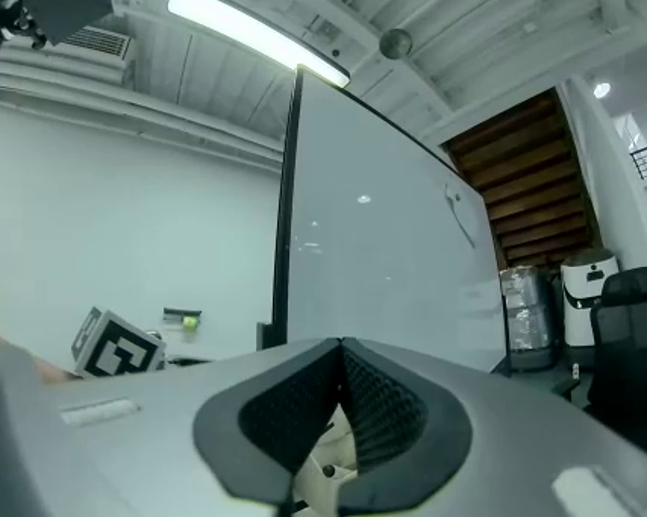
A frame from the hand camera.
How far does the camera sit from the point at 531,199? No need to be exact. Write numbers in words. seven feet
What's the straight distance from the point at 471,156 over to the point at 200,247? No need to be exact. Write numbers in words. ten feet
Could you estimate how far the point at 244,103 is from the camera? No need to be exact. Write numbers in words. six feet
At what distance from the camera does the point at 362,38 appear? No need to be exact. Write numbers in words. three feet
How far does the camera sit from the point at 200,247? No need to be exact. Write numbers in words. six feet
